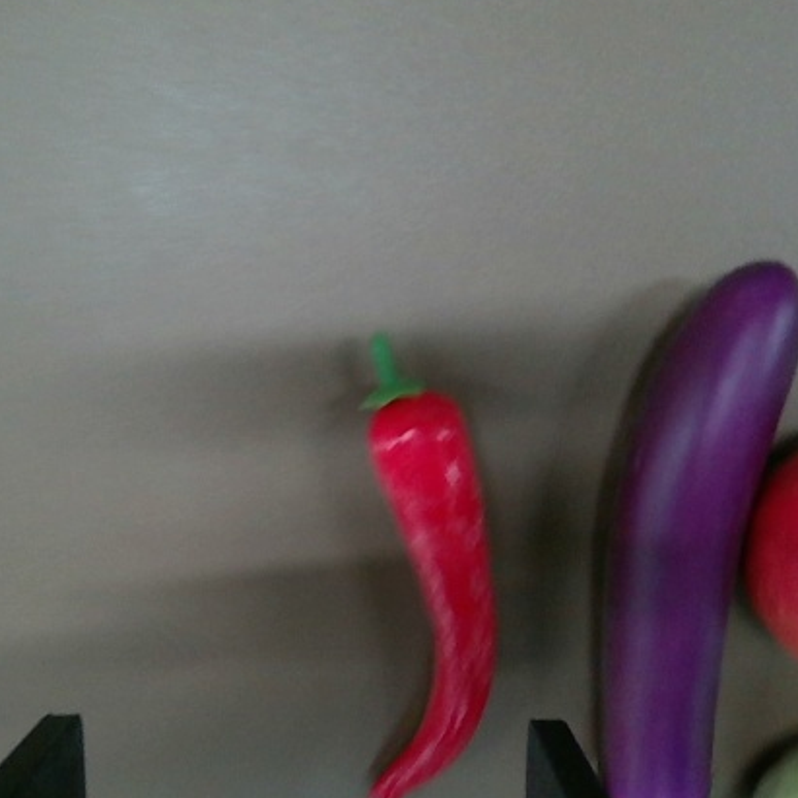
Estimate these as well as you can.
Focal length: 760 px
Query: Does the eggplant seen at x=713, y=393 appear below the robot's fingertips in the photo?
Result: No.
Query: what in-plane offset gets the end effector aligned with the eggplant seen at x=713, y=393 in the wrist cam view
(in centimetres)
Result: Translate 11.7 cm to the right and 7.3 cm up.
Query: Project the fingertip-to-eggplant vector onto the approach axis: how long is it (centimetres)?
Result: Looks like 6.6 cm.
